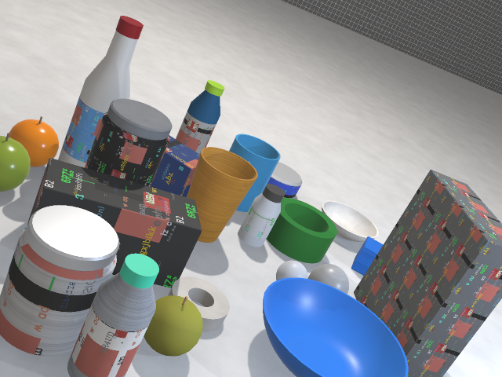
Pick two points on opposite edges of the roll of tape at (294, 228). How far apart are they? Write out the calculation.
True size ~ 8.9 cm
Opposite edges: (276, 219), (329, 245)
Size in the image = sqrt((329 - 276)**2 + (245 - 219)**2) = 59 px
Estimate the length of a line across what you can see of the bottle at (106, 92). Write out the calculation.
True size ~ 5.2 cm
Opposite edges: (83, 84), (122, 98)
Size in the image = sqrt((122 - 83)**2 + (98 - 84)**2) = 41 px
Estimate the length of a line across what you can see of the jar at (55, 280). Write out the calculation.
True size ~ 13.3 cm
Opposite edges: (27, 352), (83, 210)
Size in the image = sqrt((83 - 27)**2 + (352 - 210)**2) = 153 px
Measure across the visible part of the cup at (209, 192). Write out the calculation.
True size ~ 7.0 cm
Opposite edges: (191, 180), (235, 209)
Size in the image = sqrt((235 - 191)**2 + (209 - 180)**2) = 53 px
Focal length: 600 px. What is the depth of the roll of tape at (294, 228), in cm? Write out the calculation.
Distance from the camera = focal length * true size / size in the image = 600 * 8.9 / 59 = 90.5 cm
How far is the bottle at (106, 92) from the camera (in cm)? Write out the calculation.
Distance from the camera = focal length * true size / size in the image = 600 * 5.2 / 41 = 76.1 cm
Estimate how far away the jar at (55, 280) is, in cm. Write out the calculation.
Distance from the camera = focal length * true size / size in the image = 600 * 13.3 / 153 = 52.2 cm
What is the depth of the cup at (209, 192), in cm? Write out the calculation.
Distance from the camera = focal length * true size / size in the image = 600 * 7.0 / 53 = 79.2 cm
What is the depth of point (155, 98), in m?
1.246
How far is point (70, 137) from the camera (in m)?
0.791
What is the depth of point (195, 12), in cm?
220.7
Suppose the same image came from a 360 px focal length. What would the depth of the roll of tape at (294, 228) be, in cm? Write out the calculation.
Distance from the camera = focal length * true size / size in the image = 360 * 8.9 / 59 = 54.3 cm
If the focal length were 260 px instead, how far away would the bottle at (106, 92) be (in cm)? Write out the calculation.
Distance from the camera = focal length * true size / size in the image = 260 * 5.2 / 41 = 33.0 cm
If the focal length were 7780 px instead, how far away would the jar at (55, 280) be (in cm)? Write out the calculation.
Distance from the camera = focal length * true size / size in the image = 7780 * 13.3 / 153 = 676.3 cm
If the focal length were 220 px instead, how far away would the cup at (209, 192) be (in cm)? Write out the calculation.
Distance from the camera = focal length * true size / size in the image = 220 * 7.0 / 53 = 29.1 cm
